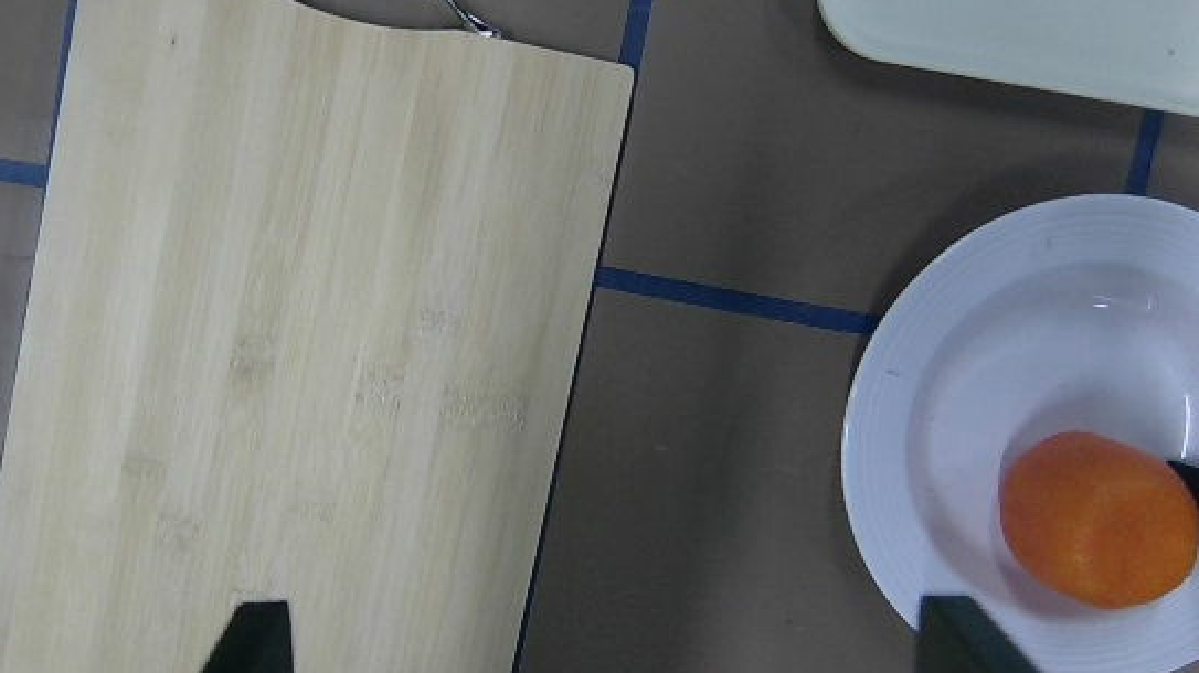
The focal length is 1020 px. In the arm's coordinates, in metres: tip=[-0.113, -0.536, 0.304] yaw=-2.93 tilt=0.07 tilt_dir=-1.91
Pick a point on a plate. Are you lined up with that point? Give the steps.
Plate: at (1067, 316)
Going straight down, the gripper lands at: (524, 351)
Gap right in the picture ~ 0.248 m
Gap up in the picture ~ 0.011 m
Picture right, in the arm's axes = (cos(yaw), sin(yaw)) = (cos(-2.93), sin(-2.93)) = (-0.978, -0.210)
Picture up, in the arm's axes = (-sin(yaw), cos(yaw)) = (0.210, -0.978)
Move = gap right * picture right + gap up * picture up = 0.248 * (-0.978, -0.210) + 0.011 * (0.210, -0.978) = (-0.240, -0.063) m
New position = tip + move = (-0.113, -0.536) + (-0.240, -0.063) = (-0.353, -0.599) m
Length of the move = sqrt((-0.240)**2 + (-0.063)**2) = 0.248 m
Lined up (within 0.02 m)? 0.248 >= 0.02, so no
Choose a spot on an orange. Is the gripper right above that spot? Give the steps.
Orange: at (1100, 521)
Going straight down, the gripper lands at: (524, 351)
Gap right in the picture ~ 0.235 m
Gap up in the picture ~ -0.069 m
Picture right, in the arm's axes = (cos(yaw), sin(yaw)) = (cos(-2.93), sin(-2.93)) = (-0.978, -0.210)
Picture up, in the arm's axes = (-sin(yaw), cos(yaw)) = (0.210, -0.978)
Move = gap right * picture right + gap up * picture up = 0.235 * (-0.978, -0.210) + (-0.069) * (0.210, -0.978) = (-0.244, 0.018) m
New position = tip + move = (-0.113, -0.536) + (-0.244, 0.018) = (-0.357, -0.518) m
Length of the move = sqrt((-0.244)**2 + 0.018**2) = 0.245 m
Lined up (within 0.02 m)? 0.245 >= 0.02, so no
